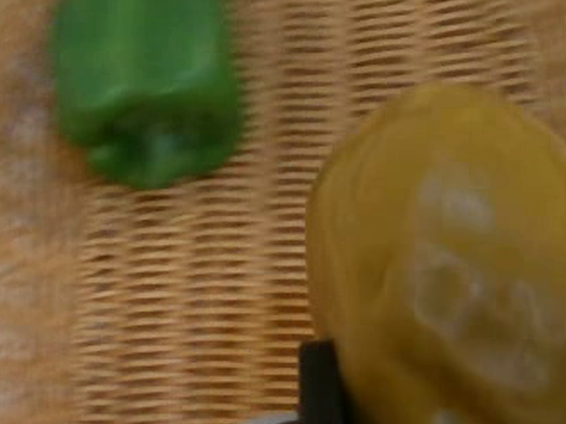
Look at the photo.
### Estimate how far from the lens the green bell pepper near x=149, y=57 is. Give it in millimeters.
336 millimeters

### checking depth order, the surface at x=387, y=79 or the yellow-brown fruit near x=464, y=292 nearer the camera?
The yellow-brown fruit near x=464, y=292

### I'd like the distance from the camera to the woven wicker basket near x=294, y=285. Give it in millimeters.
370 millimeters

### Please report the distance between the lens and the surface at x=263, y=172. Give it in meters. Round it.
0.39 meters

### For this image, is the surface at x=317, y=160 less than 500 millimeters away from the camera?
Yes

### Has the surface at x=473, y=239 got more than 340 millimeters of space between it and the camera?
No

